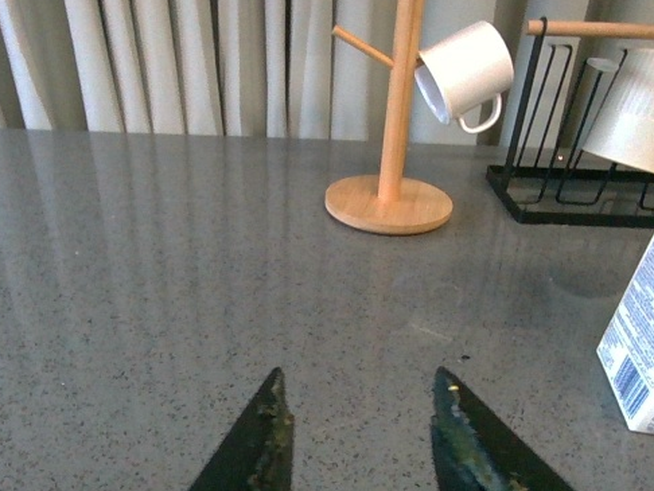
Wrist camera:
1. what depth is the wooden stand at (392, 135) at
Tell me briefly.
The wooden stand at (392, 135) sits 0.502 meters from the camera.
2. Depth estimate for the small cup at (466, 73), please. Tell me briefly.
The small cup at (466, 73) sits 0.462 meters from the camera.
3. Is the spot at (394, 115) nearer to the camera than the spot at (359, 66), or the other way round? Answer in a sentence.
Looking at the spot at (359, 66) and the spot at (394, 115), what sits nearer the lens is the spot at (394, 115).
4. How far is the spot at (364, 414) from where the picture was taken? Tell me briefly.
The depth at the spot at (364, 414) is 0.297 meters.
